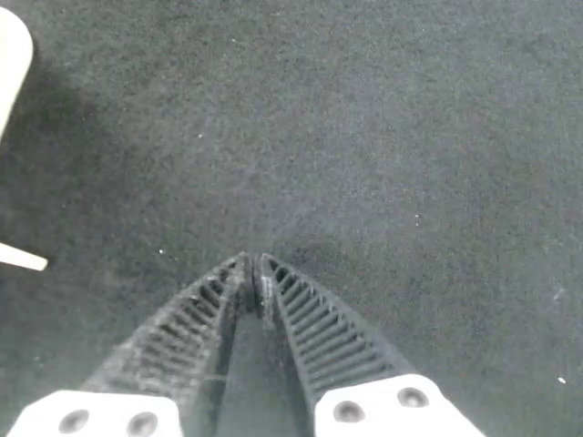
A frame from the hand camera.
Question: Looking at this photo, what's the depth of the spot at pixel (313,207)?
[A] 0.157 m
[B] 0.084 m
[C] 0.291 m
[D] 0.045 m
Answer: [A]

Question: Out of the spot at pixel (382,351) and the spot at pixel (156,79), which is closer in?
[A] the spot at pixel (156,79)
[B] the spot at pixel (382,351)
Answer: [B]

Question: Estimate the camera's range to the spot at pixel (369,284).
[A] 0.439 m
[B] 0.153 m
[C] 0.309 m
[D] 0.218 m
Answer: [B]

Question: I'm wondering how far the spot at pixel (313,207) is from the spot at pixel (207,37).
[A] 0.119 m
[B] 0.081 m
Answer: [B]

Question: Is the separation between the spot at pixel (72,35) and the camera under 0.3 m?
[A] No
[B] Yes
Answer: [B]

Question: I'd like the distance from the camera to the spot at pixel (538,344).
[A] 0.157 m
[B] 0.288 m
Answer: [A]

